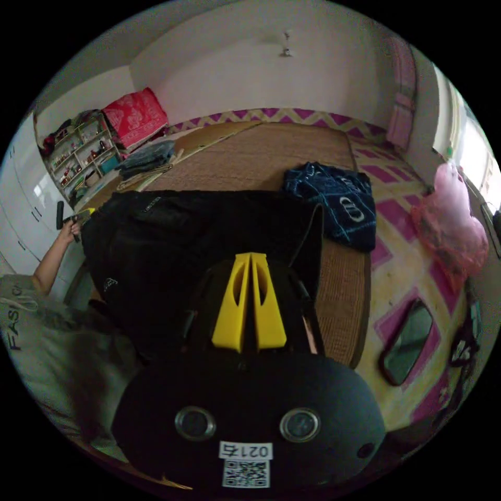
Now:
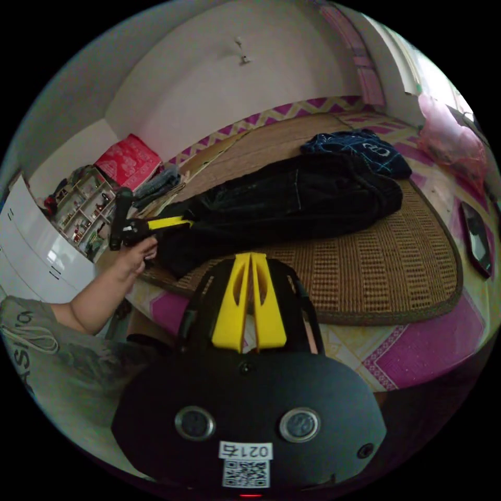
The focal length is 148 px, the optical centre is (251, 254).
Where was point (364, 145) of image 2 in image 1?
[341, 199]
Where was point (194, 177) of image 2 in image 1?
[183, 160]
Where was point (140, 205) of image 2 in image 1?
[126, 174]
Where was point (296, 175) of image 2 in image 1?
[250, 216]
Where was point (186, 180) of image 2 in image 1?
[175, 162]
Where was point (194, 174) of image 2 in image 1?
[186, 155]
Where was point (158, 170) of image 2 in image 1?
[162, 131]
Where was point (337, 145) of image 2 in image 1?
[313, 191]
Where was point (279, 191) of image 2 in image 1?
[227, 229]
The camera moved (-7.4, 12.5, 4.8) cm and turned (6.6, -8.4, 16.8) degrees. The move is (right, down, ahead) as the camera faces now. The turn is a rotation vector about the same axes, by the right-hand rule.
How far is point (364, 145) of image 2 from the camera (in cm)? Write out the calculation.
Same point in image 1: (341, 199)
Lens distortion: too large to triangulate
Depth ≈ 27.3 cm
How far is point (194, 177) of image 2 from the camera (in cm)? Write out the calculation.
Same point in image 1: (183, 160)
Lens distortion: too large to triangulate
Depth ≈ 82.1 cm
